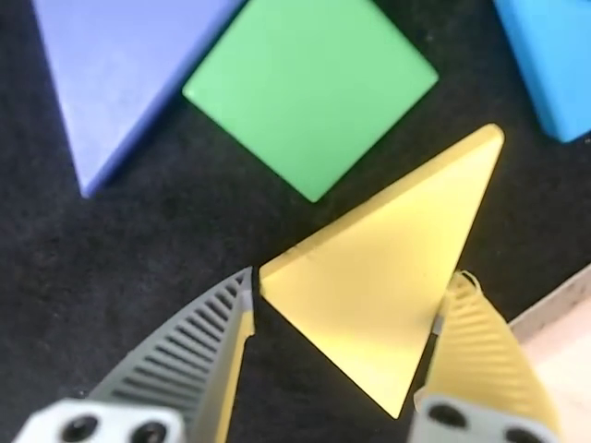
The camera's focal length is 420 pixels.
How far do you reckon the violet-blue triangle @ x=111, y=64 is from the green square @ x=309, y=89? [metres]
0.04 metres

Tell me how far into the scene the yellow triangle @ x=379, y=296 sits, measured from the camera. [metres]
0.11 metres

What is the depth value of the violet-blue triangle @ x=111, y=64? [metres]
0.09 metres

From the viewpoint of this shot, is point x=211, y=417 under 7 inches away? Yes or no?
yes

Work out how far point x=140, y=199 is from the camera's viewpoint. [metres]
0.11 metres

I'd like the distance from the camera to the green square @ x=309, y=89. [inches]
3 inches

